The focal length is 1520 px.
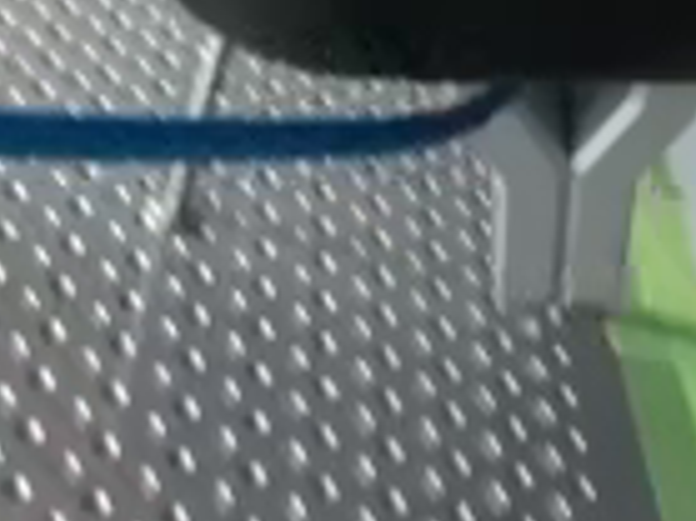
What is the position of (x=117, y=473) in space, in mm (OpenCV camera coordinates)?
(-60, 55, 403)

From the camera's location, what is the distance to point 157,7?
596 millimetres

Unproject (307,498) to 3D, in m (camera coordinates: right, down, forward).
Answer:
(-0.011, 0.064, 0.416)

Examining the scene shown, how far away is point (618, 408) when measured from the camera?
485mm

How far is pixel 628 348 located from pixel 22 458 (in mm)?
213

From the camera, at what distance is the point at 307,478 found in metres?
0.421

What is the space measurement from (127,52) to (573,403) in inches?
8.34

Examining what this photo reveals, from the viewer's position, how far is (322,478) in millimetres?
424

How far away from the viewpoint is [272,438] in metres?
0.429

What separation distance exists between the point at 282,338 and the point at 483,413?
6.5 cm

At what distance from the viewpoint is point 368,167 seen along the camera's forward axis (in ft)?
1.817

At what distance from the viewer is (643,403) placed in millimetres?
493

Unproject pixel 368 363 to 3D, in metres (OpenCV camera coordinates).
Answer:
(0.006, 0.031, 0.467)

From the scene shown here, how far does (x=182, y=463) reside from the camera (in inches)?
16.39

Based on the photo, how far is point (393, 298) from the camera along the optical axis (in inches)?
19.51
